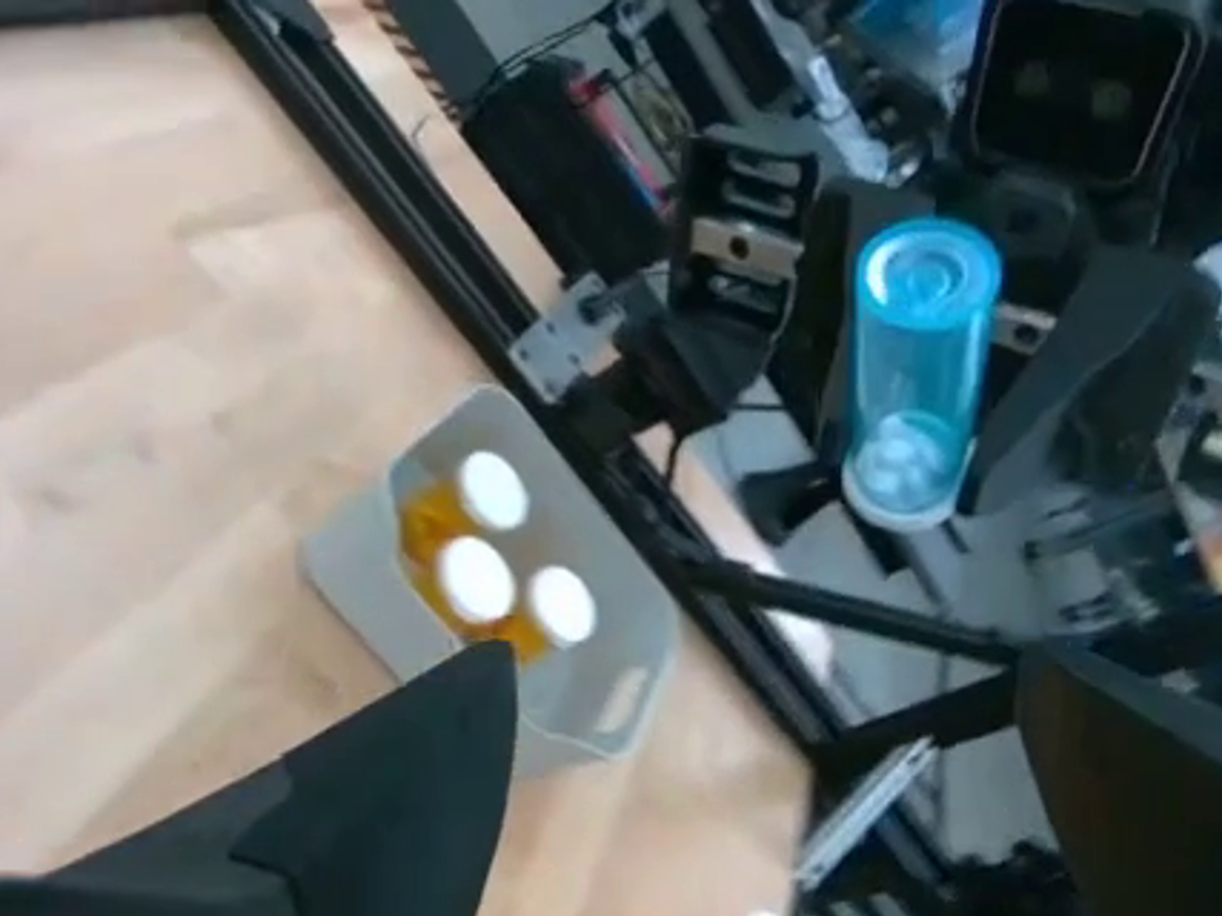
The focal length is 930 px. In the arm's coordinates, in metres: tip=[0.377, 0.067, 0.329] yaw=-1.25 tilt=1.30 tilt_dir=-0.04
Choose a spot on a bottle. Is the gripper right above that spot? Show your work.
Bottle: at (550, 625)
Spot straight below the gripper: left of the image
Offset right in the image ≈ 0.187 m
Offset up in the image ≈ 0.250 m
Image right, in the arm's axes = (cos(yaw), sin(yaw)) = (cos(-1.25), sin(-1.25)) = (0.315, -0.949)
Image up, in the arm's axes = (-sin(yaw), cos(yaw)) = (0.949, 0.315)
Move = offset right · image right + offset up · image up = 0.187 · (0.315, -0.949) + 0.250 · (0.949, 0.315) = (0.296, -0.099) m
Target = tip + move = (0.377, 0.067) + (0.296, -0.099) = (0.673, -0.032) m
Distance to move = √(0.296² + (-0.099)²) = 0.312 m
Lined up (within 0.02 m)? 0.312 ≥ 0.02, so no
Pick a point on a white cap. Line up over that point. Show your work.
White cap: at (473, 573)
Spot straight below the gripper: left of the image
Offset right in the image ≈ 0.129 m
Offset up in the image ≈ 0.246 m
Image right, in the arm's axes = (cos(yaw), sin(yaw)) = (cos(-1.25), sin(-1.25)) = (0.315, -0.949)
Image up, in the arm's axes = (-sin(yaw), cos(yaw)) = (0.949, 0.315)
Move = offset right · image right + offset up · image up = 0.129 · (0.315, -0.949) + 0.246 · (0.949, 0.315) = (0.274, -0.045) m
Target = tip + move = (0.377, 0.067) + (0.274, -0.045) = (0.651, 0.022) m
Distance to move = √(0.274² + (-0.045)²) = 0.278 m
Lined up before the move (within 0.02 m)? 0.278 ≥ 0.02, so no
